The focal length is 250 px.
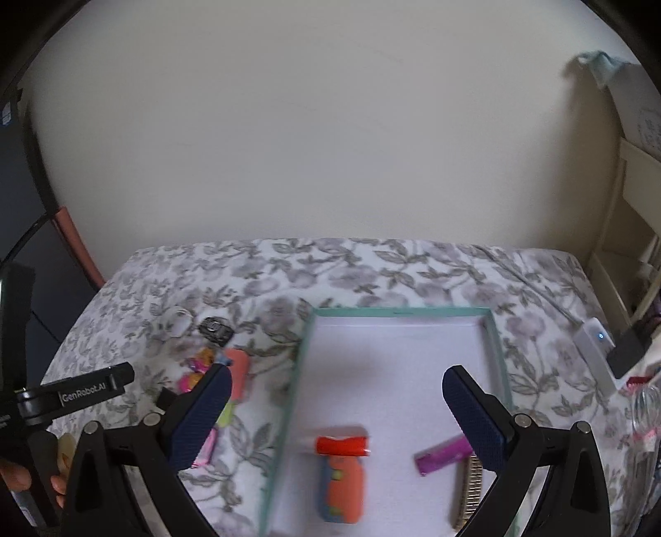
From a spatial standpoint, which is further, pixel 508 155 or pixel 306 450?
pixel 508 155

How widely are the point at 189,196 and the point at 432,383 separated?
2.167 ft

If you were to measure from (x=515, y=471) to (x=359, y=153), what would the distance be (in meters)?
0.449

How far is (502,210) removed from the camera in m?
0.376

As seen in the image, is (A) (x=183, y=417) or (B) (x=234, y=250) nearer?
(A) (x=183, y=417)

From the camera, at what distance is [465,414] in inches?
3.16

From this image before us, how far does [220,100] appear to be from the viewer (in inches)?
14.13

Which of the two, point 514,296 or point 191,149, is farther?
point 191,149

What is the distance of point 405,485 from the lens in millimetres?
181

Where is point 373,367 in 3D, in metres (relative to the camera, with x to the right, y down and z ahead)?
(0.044, 0.088, 0.284)

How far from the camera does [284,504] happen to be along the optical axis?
18.1 centimetres

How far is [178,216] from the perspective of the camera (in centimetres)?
59.9

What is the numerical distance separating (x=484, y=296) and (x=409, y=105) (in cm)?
31.6

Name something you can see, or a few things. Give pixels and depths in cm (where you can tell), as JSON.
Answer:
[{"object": "orange-and-blue toy", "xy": [341, 490], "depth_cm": 17.3}, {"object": "purple tube", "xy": [442, 455], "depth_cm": 18.8}, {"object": "red cylinder", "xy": [342, 446], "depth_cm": 20.2}, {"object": "metal watch band", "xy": [469, 492]}]

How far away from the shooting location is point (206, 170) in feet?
1.578

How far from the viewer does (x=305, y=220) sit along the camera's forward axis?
0.508m

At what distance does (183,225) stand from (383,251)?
1.844 ft

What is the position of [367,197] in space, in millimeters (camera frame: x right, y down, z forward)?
(59, -172, 441)
